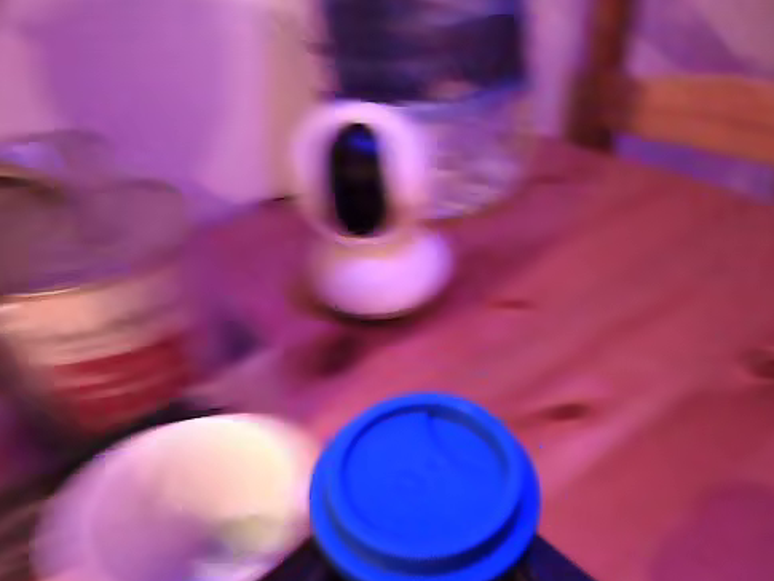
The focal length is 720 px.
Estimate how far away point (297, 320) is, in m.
0.43
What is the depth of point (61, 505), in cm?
29.9
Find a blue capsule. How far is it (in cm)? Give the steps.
Location: (425, 501)
Opposite edges: (341, 574), (527, 456)
Size in the image = √((527 − 341)² + (574 − 456)²) = 220 px
Actual size ≈ 3.2 cm
Distance from the camera = focal length × actual size / size in the image = 720 × 3.2 / 220 = 10.5 cm
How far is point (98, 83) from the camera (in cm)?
46.5
